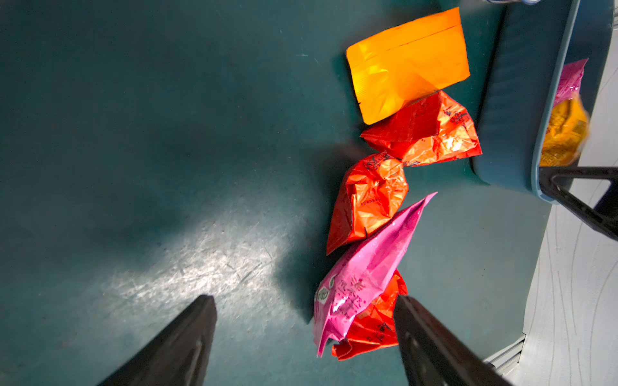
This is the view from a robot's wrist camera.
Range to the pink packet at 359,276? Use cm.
The camera sees the pink packet at 359,276 at a depth of 15.1 cm.
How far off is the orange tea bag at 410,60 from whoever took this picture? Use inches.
From where the picture was taken, the orange tea bag at 410,60 is about 6.6 in away.
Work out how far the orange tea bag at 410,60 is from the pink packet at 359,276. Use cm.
The 3D distance between the orange tea bag at 410,60 and the pink packet at 359,276 comes to 15.7 cm.
